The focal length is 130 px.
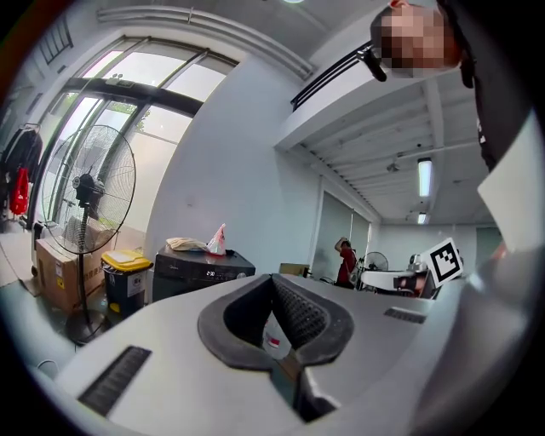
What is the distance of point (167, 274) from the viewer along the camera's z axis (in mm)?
546

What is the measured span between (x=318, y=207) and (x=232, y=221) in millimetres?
1632

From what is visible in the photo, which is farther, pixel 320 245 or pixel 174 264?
pixel 320 245

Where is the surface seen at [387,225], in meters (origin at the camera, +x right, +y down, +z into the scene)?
(4.785, 0.433, 4.201)

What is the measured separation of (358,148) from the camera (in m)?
1.74

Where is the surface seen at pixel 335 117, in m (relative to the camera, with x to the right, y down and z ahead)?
(0.687, -1.056, 1.103)

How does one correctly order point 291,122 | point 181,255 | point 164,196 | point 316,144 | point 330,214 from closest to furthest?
point 181,255
point 164,196
point 291,122
point 316,144
point 330,214

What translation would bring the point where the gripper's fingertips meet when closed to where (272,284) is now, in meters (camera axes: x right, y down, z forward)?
(-0.007, 0.007, -0.008)

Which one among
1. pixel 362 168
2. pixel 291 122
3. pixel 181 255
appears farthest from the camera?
pixel 362 168

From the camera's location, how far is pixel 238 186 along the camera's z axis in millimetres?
1578

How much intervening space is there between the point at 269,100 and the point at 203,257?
2607mm

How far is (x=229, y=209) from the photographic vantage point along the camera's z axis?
1514 millimetres

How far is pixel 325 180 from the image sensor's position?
8.269ft

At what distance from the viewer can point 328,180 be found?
257.6 cm

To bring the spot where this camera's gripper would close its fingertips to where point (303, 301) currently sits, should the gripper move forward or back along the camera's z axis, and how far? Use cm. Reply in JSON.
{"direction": "back", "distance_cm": 3.8}

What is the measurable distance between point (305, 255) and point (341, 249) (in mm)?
637

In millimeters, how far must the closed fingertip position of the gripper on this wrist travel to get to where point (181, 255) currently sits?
799

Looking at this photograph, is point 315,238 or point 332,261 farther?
point 332,261

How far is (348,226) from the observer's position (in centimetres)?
335.8

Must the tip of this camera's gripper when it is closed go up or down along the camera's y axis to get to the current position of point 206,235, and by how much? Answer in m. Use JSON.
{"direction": "down", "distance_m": 0.183}

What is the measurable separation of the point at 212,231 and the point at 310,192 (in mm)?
1760

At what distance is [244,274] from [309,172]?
2.12 m

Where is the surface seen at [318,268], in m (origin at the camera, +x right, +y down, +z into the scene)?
(1.049, 1.193, 2.614)

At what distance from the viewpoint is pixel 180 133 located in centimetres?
147.2

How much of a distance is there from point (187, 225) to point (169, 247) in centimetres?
59.8

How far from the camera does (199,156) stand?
1.32 meters

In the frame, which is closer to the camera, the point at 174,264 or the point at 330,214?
the point at 174,264
